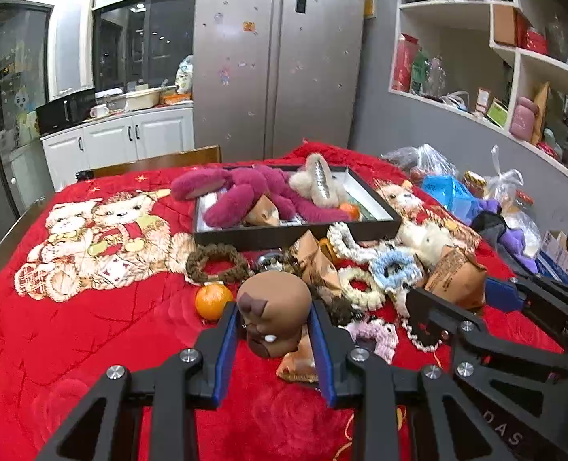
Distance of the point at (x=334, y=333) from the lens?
3.4 in
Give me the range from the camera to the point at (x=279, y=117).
49.4 in
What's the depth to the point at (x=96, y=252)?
11.6 in
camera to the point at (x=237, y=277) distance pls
10.9 in
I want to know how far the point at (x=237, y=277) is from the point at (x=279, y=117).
46.7 in
